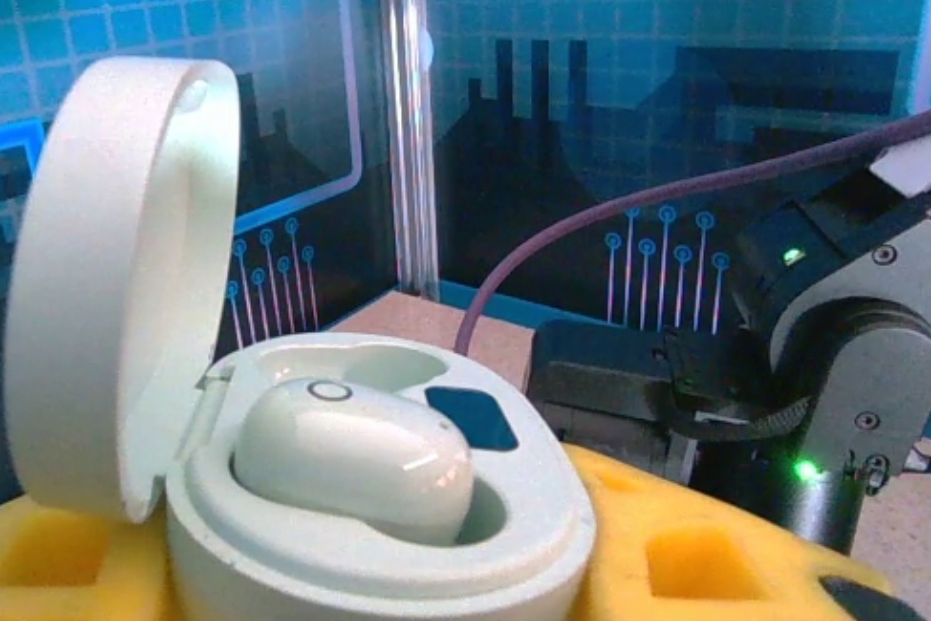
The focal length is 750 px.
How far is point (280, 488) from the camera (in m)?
0.069
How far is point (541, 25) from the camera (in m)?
0.768
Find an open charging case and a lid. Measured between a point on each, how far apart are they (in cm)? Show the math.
Open charging case: at (366, 602), depth ≈ 5.9 cm
Lid: at (117, 278), depth ≈ 6.1 cm
Offset across the image ≈ 3.3 cm
Depth offset = 6.1 − 5.9 = 0.2 cm
Distance = √(offset across the image² + depth offset²) = √(3.3² + 0.2²) = 3.3 cm
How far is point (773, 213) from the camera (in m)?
0.283
